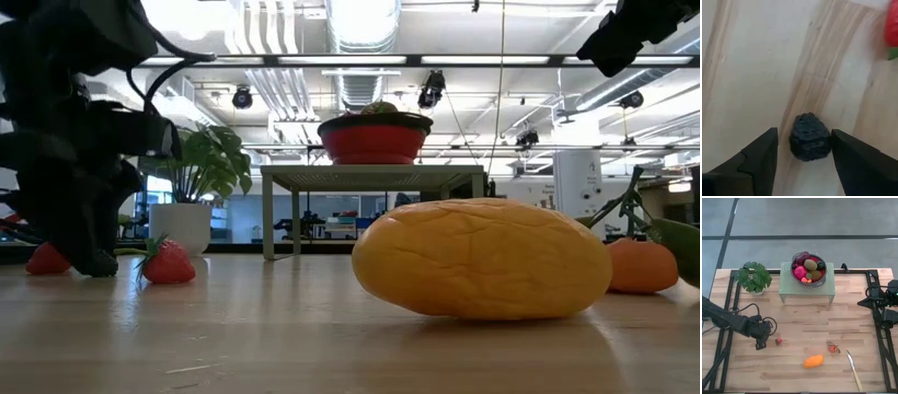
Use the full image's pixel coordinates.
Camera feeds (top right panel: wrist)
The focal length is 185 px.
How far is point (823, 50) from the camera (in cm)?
11.1
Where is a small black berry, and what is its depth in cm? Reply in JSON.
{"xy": [810, 136], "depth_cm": 9.4}
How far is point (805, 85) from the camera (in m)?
0.11
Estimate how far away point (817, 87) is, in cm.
11.2
